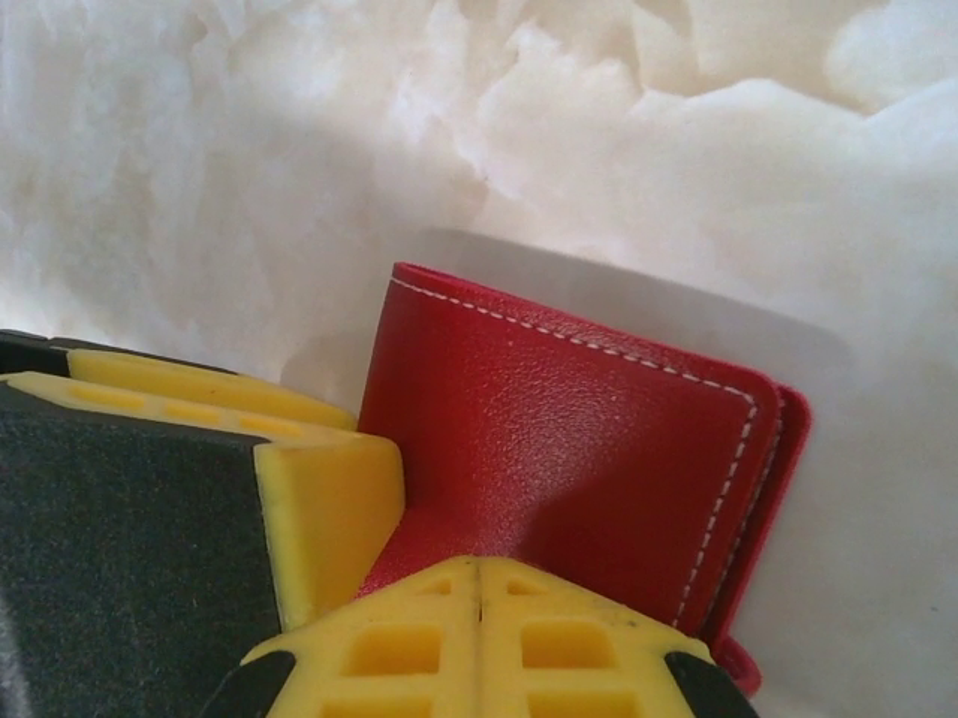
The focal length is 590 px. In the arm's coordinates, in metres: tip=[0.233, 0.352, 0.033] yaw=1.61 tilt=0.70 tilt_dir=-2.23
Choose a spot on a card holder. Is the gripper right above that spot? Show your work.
Card holder: pixel (620, 462)
Where the gripper would land: (551, 545)
Gap right in the picture: about 0.019 m
Gap up in the picture: about 0.020 m
Picture right, in the arm's axes = (cos(yaw), sin(yaw)) = (cos(1.61), sin(1.61)) = (-0.039, 0.999)
Picture up, in the arm's axes = (-sin(yaw), cos(yaw)) = (-0.999, -0.039)
Move = gap right * picture right + gap up * picture up = 0.019 * (-0.039, 0.999) + 0.020 * (-0.999, -0.039) = (-0.021, 0.018) m
Target = tip + move = (0.233, 0.352) + (-0.021, 0.018) = (0.212, 0.370) m
Length of the move = sqrt((-0.021)^2 + 0.018^2) = 0.028 m
Lined up (within 0.02 m)? 0.028 >= 0.02, so no
